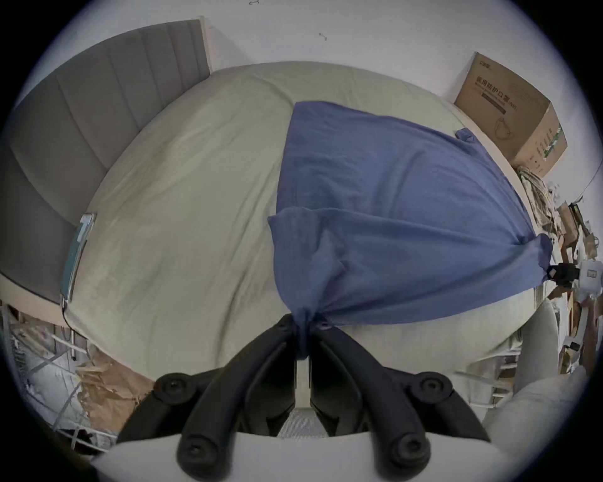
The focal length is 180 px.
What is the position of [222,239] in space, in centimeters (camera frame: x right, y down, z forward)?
(-7.9, -0.2, 16.9)

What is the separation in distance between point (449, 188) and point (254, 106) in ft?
1.312

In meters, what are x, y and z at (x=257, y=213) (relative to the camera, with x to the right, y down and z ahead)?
(-0.046, -0.030, 0.183)

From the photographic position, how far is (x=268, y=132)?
0.248 meters

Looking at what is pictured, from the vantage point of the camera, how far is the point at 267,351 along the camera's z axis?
0.069 m

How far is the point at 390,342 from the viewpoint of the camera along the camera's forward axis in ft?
0.469

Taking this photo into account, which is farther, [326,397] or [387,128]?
[387,128]

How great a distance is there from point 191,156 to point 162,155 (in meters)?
0.078

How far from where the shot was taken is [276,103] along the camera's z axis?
303 millimetres

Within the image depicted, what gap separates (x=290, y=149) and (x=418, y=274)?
22.4 centimetres

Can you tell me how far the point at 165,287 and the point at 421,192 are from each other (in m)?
0.332

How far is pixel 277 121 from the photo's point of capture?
264 mm

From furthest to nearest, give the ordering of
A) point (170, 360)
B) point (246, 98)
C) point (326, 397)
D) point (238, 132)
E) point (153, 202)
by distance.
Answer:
point (246, 98)
point (238, 132)
point (153, 202)
point (170, 360)
point (326, 397)

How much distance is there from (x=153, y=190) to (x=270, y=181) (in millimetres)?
183

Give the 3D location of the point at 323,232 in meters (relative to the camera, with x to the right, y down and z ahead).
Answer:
(0.021, -0.009, 0.176)

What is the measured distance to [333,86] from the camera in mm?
378

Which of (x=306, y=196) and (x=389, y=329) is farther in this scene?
(x=306, y=196)

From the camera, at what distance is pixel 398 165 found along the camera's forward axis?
22.3 cm

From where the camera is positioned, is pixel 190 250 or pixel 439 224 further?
pixel 439 224

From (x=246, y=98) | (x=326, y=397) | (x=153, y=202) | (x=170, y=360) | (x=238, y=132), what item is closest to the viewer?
(x=326, y=397)

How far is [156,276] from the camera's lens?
0.483 ft

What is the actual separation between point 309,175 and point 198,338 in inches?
8.40

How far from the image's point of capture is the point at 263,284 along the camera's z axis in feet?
0.505
